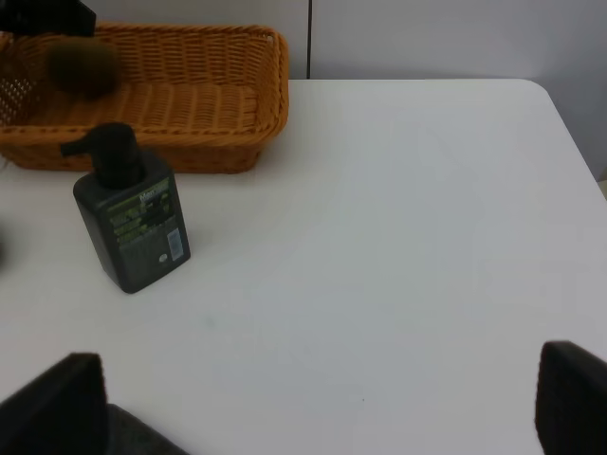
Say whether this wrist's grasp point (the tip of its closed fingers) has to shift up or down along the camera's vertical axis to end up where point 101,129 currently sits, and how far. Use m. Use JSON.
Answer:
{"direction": "up", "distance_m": 0.097}

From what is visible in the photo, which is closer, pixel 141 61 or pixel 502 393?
pixel 502 393

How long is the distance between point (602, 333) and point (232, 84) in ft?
1.472

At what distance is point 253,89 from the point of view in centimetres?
64.6

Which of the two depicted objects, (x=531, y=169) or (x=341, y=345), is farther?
(x=531, y=169)

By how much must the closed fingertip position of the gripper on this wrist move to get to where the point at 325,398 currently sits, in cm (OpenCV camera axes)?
(1.2, 8.5, 27.7)

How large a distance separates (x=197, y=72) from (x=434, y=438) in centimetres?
46.2

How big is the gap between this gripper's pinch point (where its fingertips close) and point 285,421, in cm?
28.3

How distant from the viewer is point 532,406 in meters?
0.395

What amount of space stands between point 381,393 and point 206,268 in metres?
0.175

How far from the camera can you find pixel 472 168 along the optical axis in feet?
1.854

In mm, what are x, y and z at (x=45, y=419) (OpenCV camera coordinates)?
(-42, 31, 95)

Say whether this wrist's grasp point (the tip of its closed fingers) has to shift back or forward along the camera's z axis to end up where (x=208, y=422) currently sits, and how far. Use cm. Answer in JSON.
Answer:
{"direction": "forward", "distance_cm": 26.4}

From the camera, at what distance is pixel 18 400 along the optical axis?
0.096m

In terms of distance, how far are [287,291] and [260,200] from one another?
0.109m

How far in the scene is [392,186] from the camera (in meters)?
0.545

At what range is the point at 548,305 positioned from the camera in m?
0.452

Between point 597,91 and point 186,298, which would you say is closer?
point 186,298

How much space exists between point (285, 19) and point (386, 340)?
0.393m

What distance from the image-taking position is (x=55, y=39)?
611 millimetres

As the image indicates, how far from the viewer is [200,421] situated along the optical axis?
0.384m

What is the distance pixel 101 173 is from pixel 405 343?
0.809ft

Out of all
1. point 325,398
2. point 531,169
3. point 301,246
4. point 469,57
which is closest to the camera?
point 325,398

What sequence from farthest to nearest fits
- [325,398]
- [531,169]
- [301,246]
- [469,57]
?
[469,57] → [531,169] → [301,246] → [325,398]

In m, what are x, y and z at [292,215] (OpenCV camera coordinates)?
(-0.009, -0.015, 0.517)

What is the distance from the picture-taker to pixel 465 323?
44.0 cm

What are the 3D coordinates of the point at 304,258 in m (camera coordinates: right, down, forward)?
(0.002, 0.022, 0.482)
